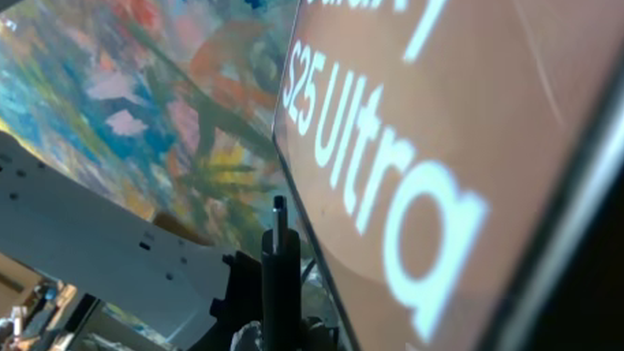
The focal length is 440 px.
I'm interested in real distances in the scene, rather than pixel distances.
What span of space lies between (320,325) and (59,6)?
3.765 feet

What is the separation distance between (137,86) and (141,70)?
6.4 centimetres

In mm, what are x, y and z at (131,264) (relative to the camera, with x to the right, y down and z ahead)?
(-119, 59, 281)

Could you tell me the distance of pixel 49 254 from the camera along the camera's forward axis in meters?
0.26

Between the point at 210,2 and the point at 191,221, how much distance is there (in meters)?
0.91

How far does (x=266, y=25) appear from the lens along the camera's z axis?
83.8 centimetres

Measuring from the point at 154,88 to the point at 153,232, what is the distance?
866mm

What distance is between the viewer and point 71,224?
0.27 meters

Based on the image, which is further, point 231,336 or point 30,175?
point 231,336

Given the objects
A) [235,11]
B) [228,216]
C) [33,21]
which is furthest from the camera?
[228,216]

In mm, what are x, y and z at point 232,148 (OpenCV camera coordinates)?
(-210, -71, 1156)

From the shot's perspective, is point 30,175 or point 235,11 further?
point 235,11

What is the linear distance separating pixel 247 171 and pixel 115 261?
0.94 metres

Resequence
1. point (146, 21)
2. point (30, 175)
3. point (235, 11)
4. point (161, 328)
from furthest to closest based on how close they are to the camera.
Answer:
point (146, 21) > point (235, 11) > point (161, 328) > point (30, 175)

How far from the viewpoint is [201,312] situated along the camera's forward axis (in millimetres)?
297

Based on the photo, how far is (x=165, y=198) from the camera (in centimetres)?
149.7

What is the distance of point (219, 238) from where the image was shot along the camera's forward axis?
158.5 centimetres

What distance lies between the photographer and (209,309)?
0.980 ft

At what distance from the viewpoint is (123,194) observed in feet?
5.19

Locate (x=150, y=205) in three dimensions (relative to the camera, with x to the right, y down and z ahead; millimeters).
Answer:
(-592, 110, 1576)

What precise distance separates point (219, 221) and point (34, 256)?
1.25 meters

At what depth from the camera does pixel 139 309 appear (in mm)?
287
